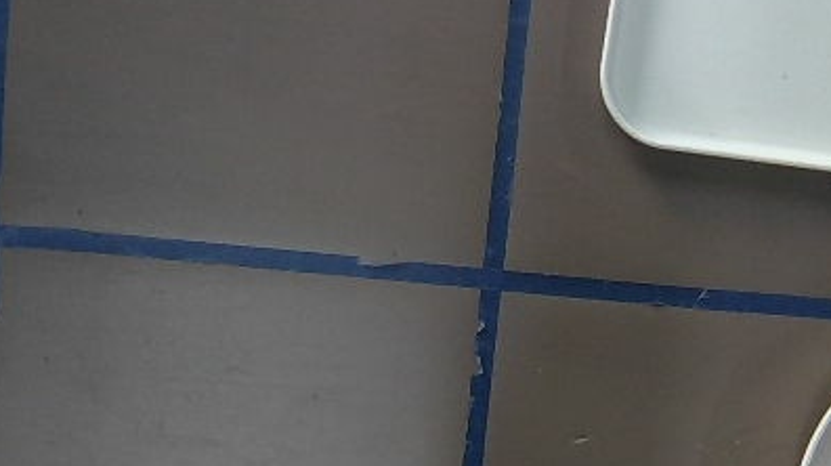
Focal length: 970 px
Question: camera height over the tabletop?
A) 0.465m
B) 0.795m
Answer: A

